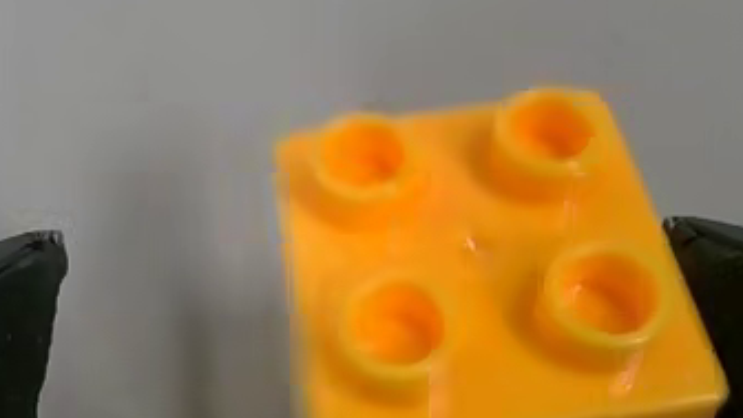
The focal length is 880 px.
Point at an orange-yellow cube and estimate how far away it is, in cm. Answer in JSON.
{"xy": [514, 374], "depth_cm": 7.2}
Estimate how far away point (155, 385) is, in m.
0.109
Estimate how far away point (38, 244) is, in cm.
9.3
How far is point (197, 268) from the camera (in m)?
0.119
